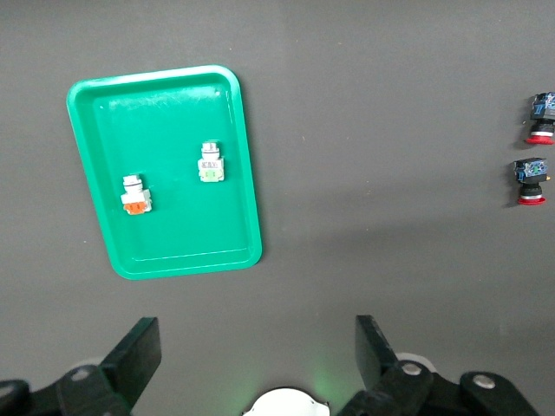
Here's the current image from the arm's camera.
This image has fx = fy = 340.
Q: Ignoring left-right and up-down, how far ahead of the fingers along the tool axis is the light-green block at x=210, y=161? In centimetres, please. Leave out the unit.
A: 37.5
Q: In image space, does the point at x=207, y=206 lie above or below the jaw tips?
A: Above.
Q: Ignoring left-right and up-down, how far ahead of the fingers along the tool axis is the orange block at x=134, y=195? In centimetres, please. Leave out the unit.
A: 38.4
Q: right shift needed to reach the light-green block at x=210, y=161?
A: No.
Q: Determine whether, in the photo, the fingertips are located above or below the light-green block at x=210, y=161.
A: Below.
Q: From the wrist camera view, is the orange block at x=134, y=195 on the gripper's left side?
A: Yes.
